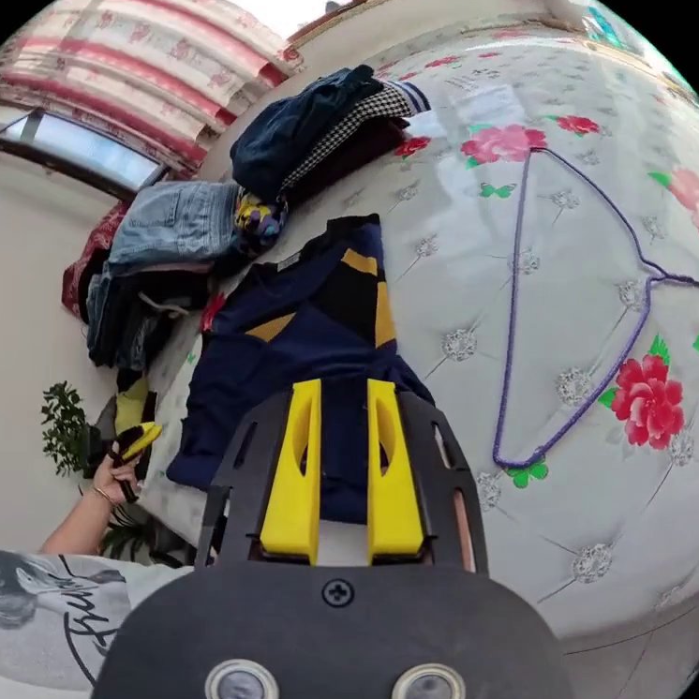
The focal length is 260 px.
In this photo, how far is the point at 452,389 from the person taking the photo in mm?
260

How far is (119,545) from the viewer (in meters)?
0.912

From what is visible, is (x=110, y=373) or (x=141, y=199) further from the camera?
(x=110, y=373)

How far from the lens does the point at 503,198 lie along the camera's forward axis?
0.311 meters

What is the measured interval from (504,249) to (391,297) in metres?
0.159

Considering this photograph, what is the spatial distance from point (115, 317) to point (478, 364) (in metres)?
1.168

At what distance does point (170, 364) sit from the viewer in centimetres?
84.8

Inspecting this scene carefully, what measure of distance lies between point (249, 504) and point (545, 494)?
0.241 m

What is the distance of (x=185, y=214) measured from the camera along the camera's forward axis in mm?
616

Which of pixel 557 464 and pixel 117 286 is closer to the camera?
pixel 557 464

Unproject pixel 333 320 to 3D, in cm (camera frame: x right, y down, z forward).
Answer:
(-2.4, -4.2, 38.4)

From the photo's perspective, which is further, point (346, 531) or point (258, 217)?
point (258, 217)

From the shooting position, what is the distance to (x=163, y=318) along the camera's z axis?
0.920 m

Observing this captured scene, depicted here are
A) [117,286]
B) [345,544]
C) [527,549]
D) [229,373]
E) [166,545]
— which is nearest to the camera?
[527,549]

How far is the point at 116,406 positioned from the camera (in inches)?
27.30

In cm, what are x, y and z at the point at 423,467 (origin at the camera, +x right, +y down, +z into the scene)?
(2.3, 3.6, 7.4)

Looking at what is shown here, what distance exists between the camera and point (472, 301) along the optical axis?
285mm

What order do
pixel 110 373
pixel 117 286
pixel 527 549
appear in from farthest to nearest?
pixel 110 373 → pixel 117 286 → pixel 527 549

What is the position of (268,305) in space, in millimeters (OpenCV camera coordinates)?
(-166, -93, 526)

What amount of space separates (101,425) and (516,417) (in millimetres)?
1117

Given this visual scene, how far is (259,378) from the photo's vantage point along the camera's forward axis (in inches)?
16.78

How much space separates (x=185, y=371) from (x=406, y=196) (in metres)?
0.745

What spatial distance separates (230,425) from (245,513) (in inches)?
16.75
